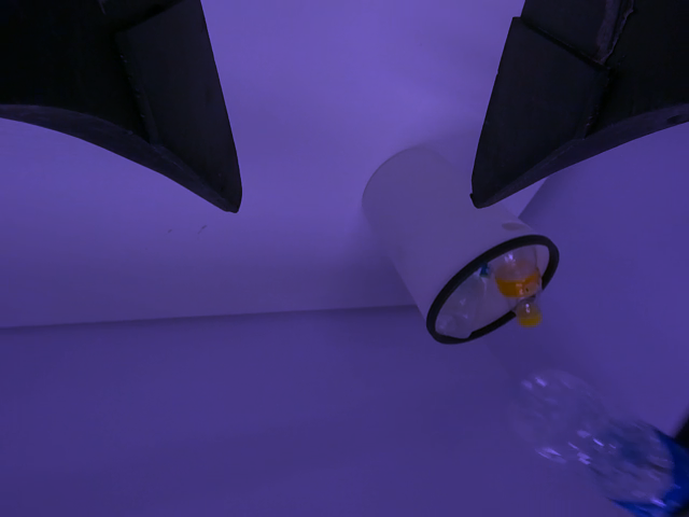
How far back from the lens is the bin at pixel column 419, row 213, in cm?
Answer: 56.6
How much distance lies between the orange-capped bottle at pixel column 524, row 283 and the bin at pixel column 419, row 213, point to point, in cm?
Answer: 16.3
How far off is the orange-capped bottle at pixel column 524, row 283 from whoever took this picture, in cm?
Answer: 54.8
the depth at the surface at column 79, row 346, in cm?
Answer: 58.7
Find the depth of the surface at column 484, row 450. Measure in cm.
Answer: 75.1
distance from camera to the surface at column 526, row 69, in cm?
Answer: 10.5
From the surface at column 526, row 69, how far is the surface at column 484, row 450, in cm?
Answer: 78.4
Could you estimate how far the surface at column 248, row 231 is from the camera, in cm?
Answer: 63.2
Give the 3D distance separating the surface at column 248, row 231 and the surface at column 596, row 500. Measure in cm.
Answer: 78.7
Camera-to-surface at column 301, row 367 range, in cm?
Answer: 72.2
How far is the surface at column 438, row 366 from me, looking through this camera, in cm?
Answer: 86.9
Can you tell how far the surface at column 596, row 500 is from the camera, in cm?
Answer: 76.9
